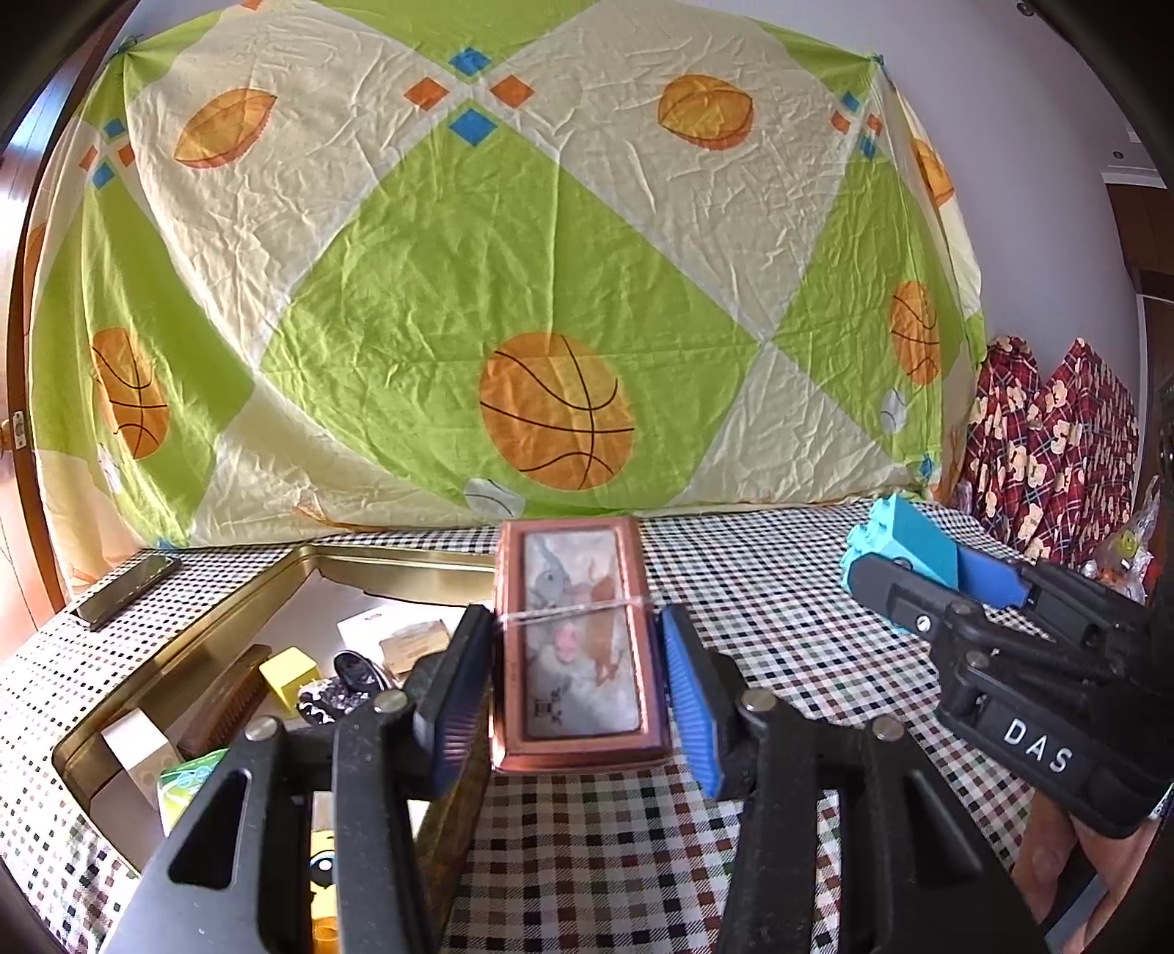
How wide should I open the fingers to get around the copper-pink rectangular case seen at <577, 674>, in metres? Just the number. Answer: 0.039
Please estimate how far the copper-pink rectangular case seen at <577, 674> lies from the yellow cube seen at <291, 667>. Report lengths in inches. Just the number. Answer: 7.9
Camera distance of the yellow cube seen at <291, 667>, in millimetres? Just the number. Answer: 207
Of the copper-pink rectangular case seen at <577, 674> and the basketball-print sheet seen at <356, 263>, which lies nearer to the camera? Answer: copper-pink rectangular case
